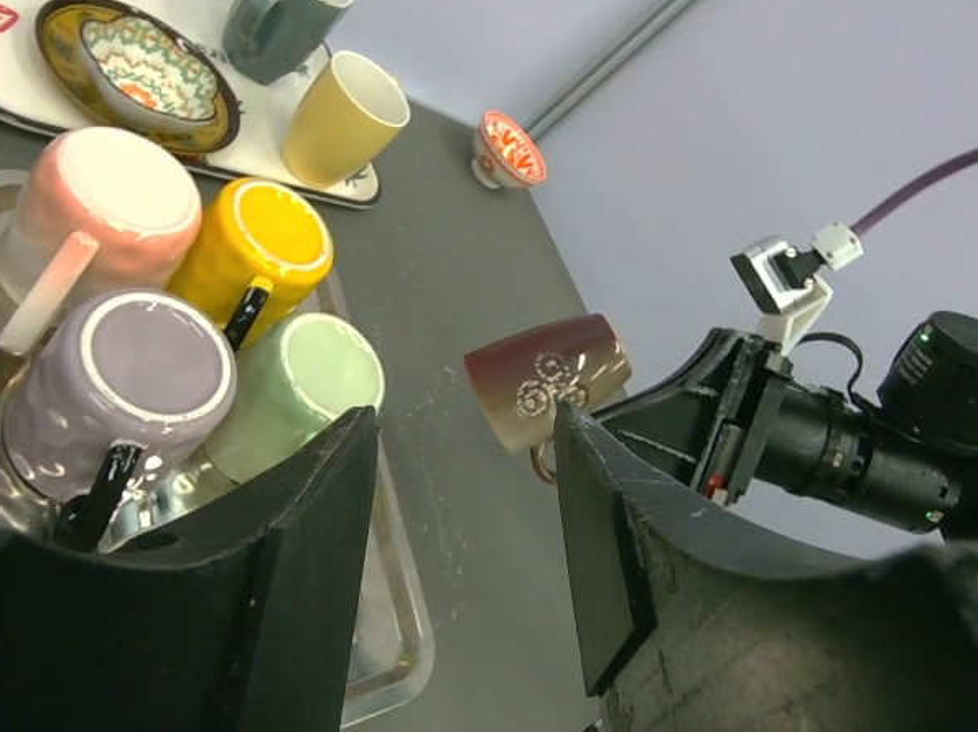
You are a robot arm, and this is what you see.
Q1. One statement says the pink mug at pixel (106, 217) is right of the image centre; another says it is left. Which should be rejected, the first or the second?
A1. The first.

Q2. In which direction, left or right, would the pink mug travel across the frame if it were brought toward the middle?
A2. Right.

